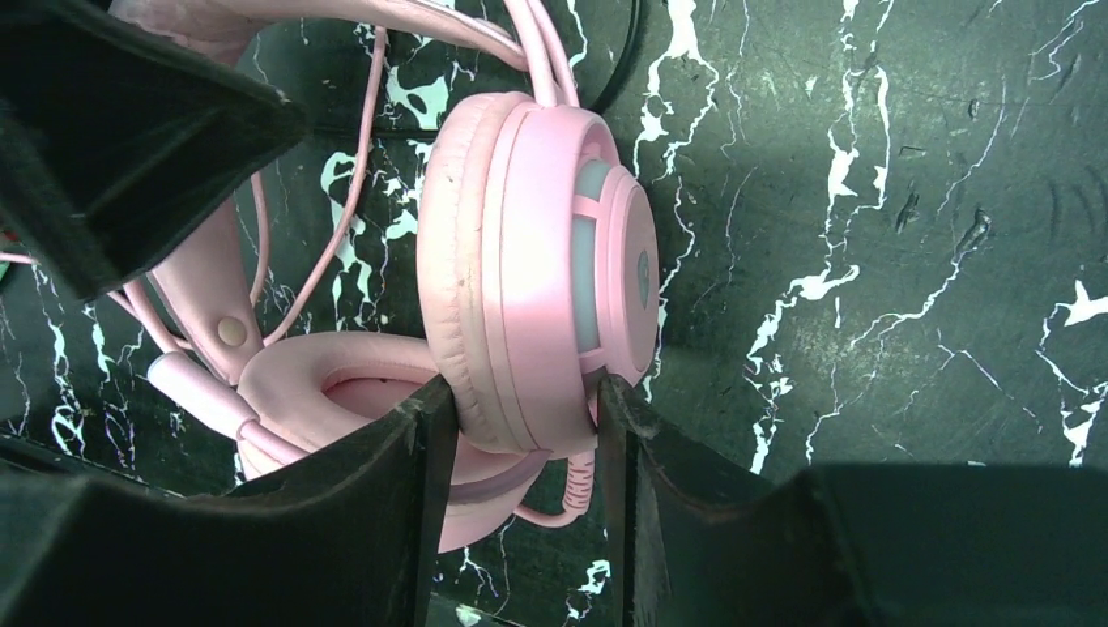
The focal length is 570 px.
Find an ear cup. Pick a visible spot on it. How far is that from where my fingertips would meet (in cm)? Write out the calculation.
Where the fingertips would meet: at (524, 386), depth ≈ 14.9 cm
Ear cup: at (451, 205), depth ≈ 12.8 cm
Forward = object depth − fingertip depth = 12.8 − 14.9 = -2.1 cm
Right of the fingertips ≈ -1.6 cm
Down from the fingertips ≈ -4.3 cm
Total distance = √(forward² + right² + down²) = √((-2.1)² + (-1.6)² + (-4.3)²) = 5.0 cm
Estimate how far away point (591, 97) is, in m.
0.206
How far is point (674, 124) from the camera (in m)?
0.200
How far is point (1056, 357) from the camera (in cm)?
18.5
